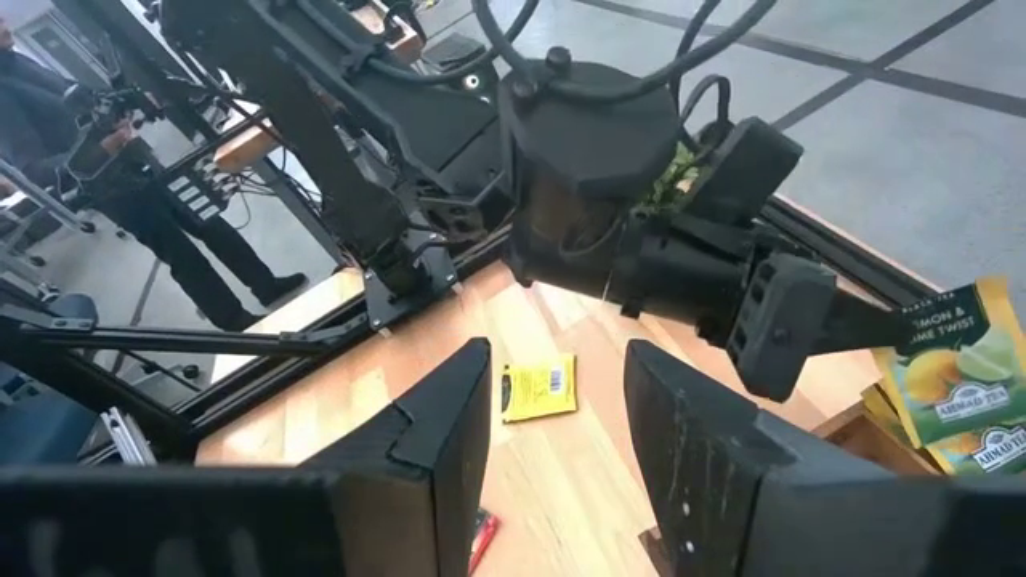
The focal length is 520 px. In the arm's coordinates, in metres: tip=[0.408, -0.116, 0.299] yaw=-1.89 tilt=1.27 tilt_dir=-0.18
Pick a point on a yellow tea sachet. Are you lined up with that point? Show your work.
Yellow tea sachet: pixel (953, 371)
Going straight down, the gripper lands: below the picture
Offset right in the picture ~ 0.149 m
Offset up in the picture ~ 0.108 m
Picture right, in the arm's axes = (cos(yaw), sin(yaw)) = (cos(-1.89), sin(-1.89)) = (-0.314, -0.949)
Picture up, in the arm's axes = (-sin(yaw), cos(yaw)) = (0.949, -0.314)
Move = offset right * picture right + offset up * picture up = 0.149 * (-0.314, -0.949) + 0.108 * (0.949, -0.314) = (0.056, -0.175) m
New position = tip + move = (0.408, -0.116) + (0.056, -0.175) = (0.464, -0.291) m
Distance to move = sqrt(0.056**2 + (-0.175)**2) = 0.184 m
Lined up (within 0.02 m)? 0.184 >= 0.02, so no
